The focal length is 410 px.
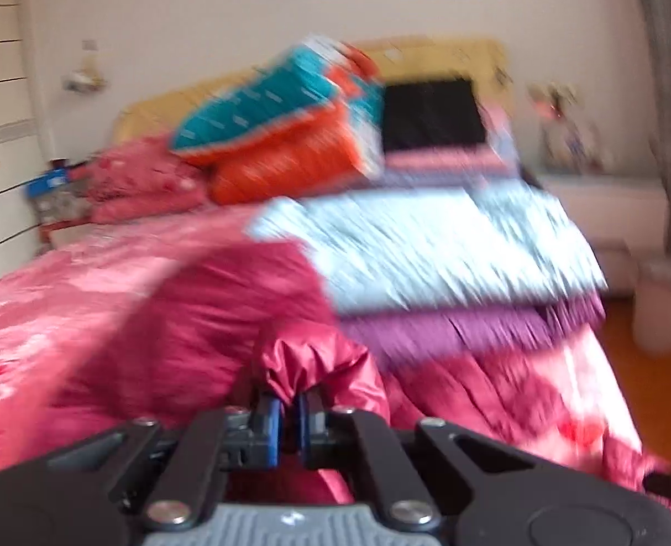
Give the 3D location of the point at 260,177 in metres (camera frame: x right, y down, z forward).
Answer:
(-0.230, -0.299, 1.252)

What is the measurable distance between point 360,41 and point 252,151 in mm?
736

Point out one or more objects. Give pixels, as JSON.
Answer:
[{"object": "red jacket", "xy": [311, 360]}]

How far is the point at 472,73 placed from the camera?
134.9 cm

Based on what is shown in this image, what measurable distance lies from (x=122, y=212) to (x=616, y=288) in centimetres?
190.3

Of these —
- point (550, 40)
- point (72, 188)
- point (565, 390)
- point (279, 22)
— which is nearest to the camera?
point (565, 390)

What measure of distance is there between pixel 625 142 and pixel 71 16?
2967 millimetres

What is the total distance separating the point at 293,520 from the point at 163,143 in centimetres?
158.0

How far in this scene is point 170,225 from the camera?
1.225m

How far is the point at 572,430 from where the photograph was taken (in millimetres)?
302

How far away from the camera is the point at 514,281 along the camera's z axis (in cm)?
41.2

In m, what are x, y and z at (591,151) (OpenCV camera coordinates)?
(1.051, -0.498, 1.387)

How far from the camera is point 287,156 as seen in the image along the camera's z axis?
118.8 cm

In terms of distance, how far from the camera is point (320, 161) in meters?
1.153

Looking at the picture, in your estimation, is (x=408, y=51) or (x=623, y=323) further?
(x=408, y=51)

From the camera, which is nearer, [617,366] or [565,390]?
[565,390]

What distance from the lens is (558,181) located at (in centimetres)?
122.1

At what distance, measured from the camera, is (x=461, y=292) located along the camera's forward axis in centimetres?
41.5
